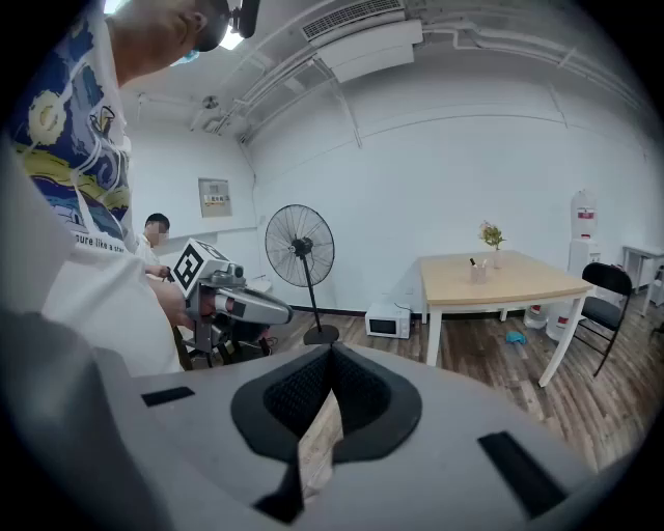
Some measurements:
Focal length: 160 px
From where this photo was taken, how far away is the pen holder located at column 476, row 271, in meters? Return JSON. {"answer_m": 0.61}
From where this photo was taken, how far away is the standing fan located at column 300, row 249, in meters? Return JSON. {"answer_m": 1.44}
From where this photo was taken, how far away is the surface at column 257, row 303, in meters? Return JSON. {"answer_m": 0.18}
